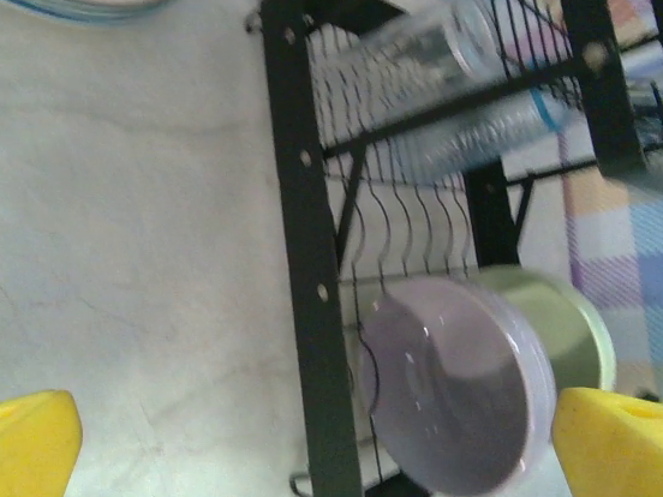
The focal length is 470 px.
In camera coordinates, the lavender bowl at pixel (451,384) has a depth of 15.1 inches.
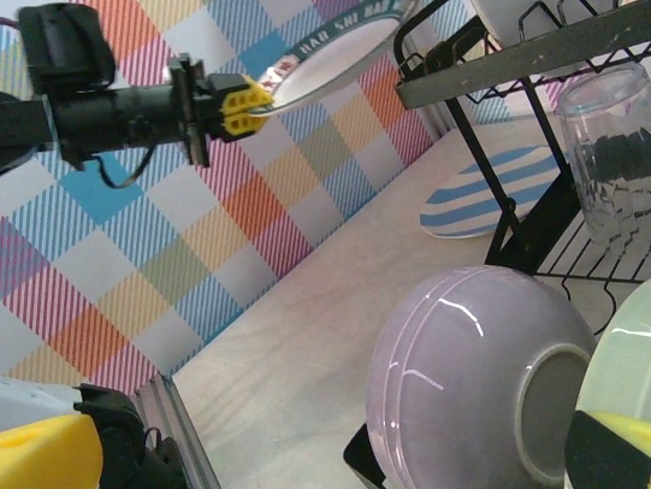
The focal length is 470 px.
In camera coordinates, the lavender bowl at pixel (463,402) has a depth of 8.9 inches.
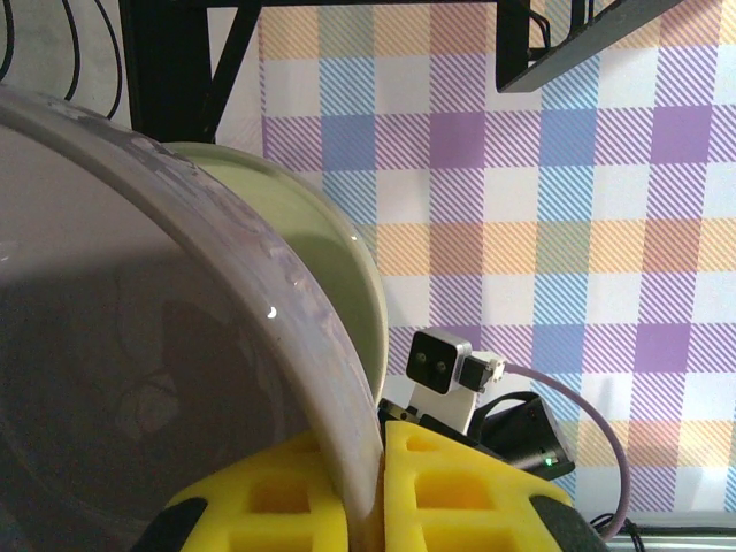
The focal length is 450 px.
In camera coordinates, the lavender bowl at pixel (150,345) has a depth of 4.9 inches.
